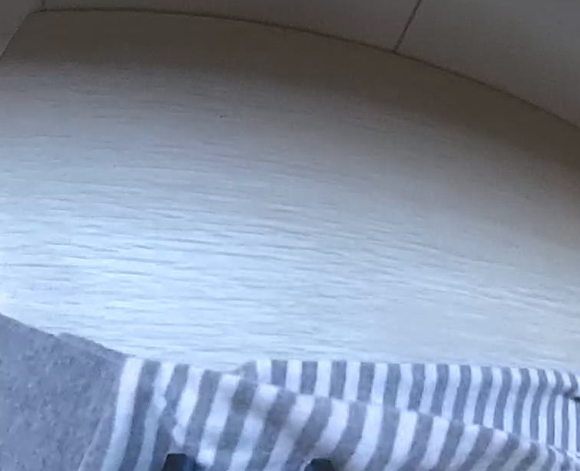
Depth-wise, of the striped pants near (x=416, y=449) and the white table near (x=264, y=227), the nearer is the striped pants.
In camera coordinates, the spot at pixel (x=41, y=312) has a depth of 12 centimeters.
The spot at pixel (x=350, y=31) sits 23 centimeters from the camera.
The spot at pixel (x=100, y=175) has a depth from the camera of 15 centimeters.
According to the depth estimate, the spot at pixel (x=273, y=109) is 18 centimeters from the camera.
